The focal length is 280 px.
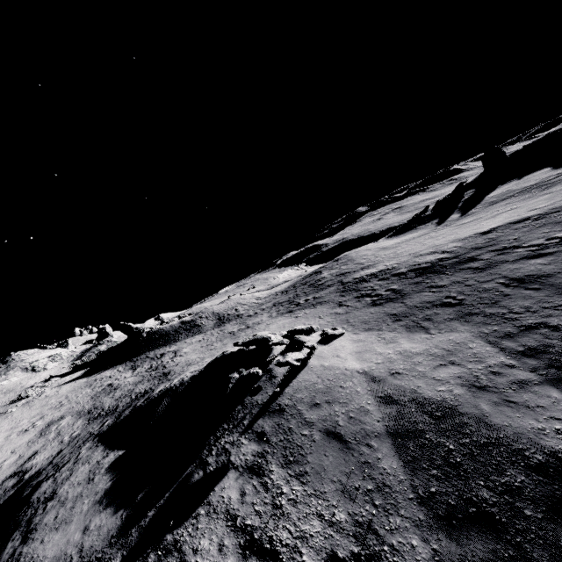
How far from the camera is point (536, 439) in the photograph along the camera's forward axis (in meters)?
5.76

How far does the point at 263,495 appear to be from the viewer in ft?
23.2

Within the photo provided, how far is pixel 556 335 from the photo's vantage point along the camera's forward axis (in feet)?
25.6

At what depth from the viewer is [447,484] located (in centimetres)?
586

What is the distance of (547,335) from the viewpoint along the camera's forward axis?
7961mm

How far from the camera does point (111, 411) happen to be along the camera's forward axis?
20547 mm

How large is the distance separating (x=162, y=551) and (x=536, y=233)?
64.8ft

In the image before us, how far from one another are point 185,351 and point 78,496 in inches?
796

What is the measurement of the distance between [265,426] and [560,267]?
1229cm

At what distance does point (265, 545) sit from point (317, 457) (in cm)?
230

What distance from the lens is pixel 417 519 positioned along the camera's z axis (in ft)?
18.4

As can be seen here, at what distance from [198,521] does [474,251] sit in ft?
58.2

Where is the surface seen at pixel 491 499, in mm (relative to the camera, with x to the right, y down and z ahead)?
(3976, 4125, 5312)

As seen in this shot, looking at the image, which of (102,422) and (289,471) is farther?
(102,422)

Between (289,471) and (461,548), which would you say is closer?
(461,548)

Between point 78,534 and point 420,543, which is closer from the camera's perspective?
point 420,543

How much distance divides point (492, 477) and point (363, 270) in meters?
19.9

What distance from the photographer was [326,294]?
886 inches

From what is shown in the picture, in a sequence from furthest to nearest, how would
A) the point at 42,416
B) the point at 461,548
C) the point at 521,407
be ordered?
1. the point at 42,416
2. the point at 521,407
3. the point at 461,548

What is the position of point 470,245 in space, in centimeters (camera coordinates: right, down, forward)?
(1183, -222, 1756)

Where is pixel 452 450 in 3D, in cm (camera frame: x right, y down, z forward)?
(389, 383, 637)

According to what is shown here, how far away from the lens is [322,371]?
1084cm

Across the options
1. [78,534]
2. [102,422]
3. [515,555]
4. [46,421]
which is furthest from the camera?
[46,421]
